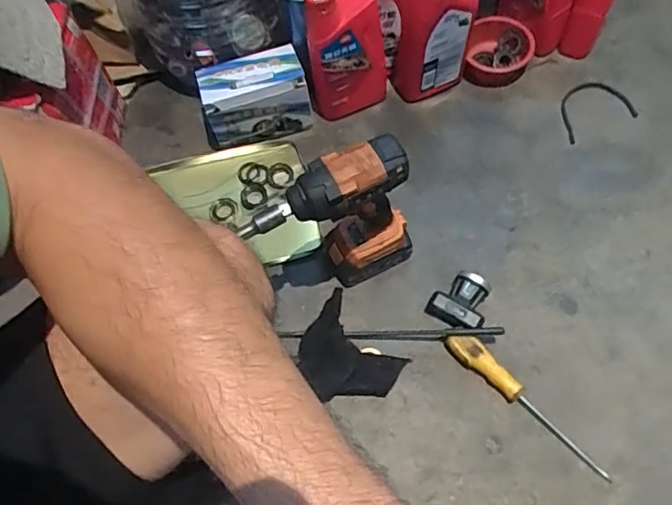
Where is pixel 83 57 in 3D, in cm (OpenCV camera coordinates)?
(-38.9, -30.1, 84.5)

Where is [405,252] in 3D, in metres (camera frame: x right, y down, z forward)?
(0.098, -0.001, 0.780)

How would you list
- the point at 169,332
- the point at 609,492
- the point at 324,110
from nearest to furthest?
1. the point at 169,332
2. the point at 609,492
3. the point at 324,110

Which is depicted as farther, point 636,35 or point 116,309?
point 636,35

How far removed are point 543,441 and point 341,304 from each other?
31.5 centimetres

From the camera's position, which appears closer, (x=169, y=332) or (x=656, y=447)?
(x=169, y=332)

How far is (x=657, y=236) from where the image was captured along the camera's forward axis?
0.803m

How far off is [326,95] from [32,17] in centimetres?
41.7

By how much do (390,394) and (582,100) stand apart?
590 millimetres

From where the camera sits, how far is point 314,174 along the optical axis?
1.962 feet

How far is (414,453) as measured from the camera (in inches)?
27.14

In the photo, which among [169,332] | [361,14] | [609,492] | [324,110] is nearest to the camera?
[169,332]

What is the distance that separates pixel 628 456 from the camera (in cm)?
67.9

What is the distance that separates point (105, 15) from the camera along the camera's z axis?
92.9 cm

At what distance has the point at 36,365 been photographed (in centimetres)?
32.3

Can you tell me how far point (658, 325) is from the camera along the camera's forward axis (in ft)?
2.425

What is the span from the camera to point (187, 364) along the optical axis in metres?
0.238

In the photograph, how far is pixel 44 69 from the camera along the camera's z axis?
2.261 ft

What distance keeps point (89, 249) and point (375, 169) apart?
393 mm

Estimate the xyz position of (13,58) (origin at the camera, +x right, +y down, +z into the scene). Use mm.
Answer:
(-391, -235, 667)

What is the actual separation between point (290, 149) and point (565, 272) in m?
0.460

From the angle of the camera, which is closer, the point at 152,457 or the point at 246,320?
the point at 246,320

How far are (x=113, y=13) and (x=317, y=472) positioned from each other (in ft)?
3.102
